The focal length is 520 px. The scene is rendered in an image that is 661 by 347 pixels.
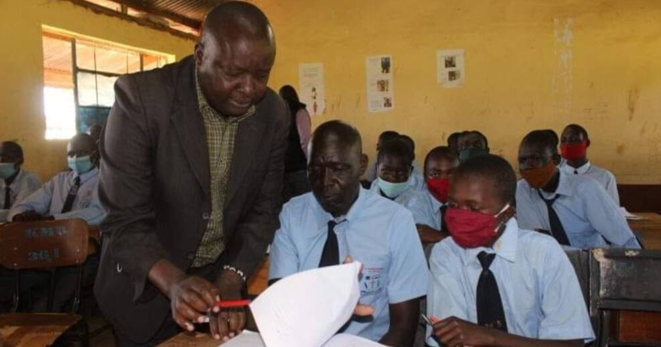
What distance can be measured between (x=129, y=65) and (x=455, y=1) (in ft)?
12.8

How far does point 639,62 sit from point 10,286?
19.9ft

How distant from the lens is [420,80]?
6.13 meters

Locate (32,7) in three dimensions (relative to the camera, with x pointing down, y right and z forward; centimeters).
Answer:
(-154, -276, 483)

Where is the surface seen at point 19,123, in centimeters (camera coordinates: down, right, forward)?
(-46, -287, 481)

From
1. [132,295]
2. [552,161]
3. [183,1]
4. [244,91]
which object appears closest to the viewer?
[244,91]

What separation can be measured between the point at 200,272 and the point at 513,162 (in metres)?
5.02

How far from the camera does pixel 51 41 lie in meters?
5.22

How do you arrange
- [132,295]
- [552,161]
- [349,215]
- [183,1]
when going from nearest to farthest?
1. [132,295]
2. [349,215]
3. [552,161]
4. [183,1]

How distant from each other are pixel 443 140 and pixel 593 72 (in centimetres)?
175

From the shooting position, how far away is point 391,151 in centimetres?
328

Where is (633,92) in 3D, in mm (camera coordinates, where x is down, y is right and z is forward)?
(-862, 3234, 5580)

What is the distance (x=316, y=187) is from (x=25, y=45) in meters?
4.28

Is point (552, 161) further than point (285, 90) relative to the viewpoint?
No

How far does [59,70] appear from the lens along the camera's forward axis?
529 centimetres

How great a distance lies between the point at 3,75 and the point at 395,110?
4029mm

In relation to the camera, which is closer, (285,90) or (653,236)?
(653,236)

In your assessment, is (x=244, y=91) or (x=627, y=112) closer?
(x=244, y=91)

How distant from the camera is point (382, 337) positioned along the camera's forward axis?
159 cm

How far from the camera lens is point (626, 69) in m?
5.56

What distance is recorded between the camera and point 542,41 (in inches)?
227

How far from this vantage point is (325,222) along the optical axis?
5.91 ft

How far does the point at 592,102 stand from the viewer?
18.7ft
